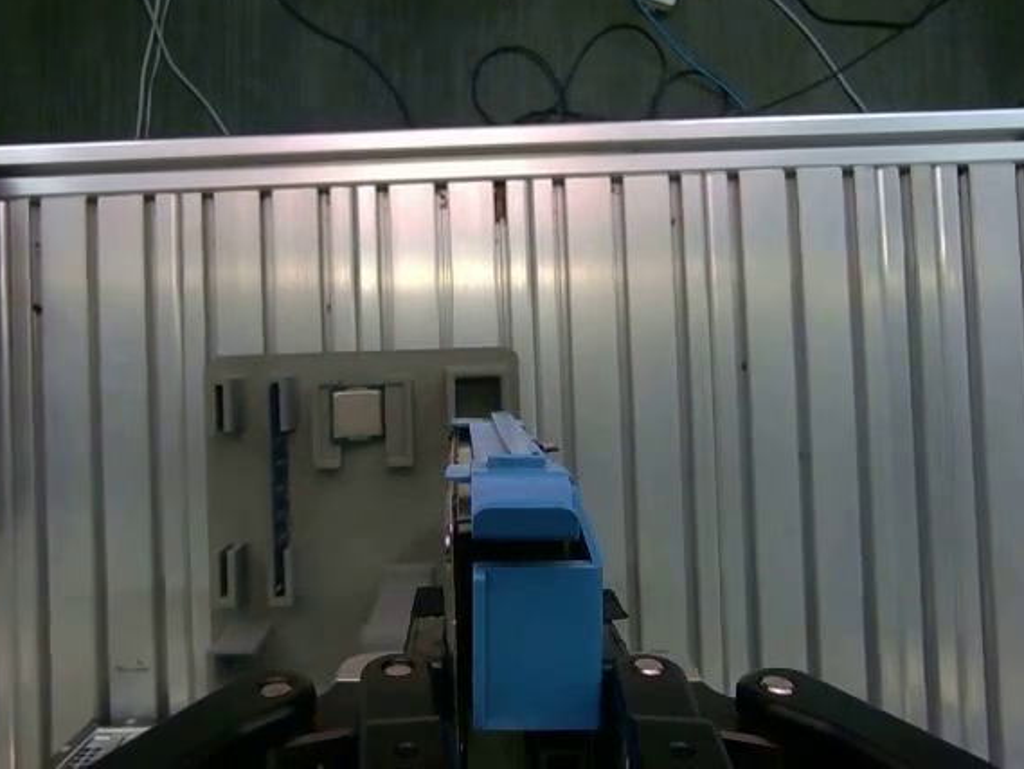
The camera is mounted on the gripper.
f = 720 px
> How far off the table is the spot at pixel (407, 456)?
1.9 centimetres
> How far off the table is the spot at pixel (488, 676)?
36.9 centimetres
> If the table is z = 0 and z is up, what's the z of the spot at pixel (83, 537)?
0.0 centimetres
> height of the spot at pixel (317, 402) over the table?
1.8 centimetres
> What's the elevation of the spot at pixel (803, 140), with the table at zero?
0.0 centimetres
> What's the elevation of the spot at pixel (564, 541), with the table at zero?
36.3 centimetres
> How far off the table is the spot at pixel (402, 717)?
38.7 centimetres
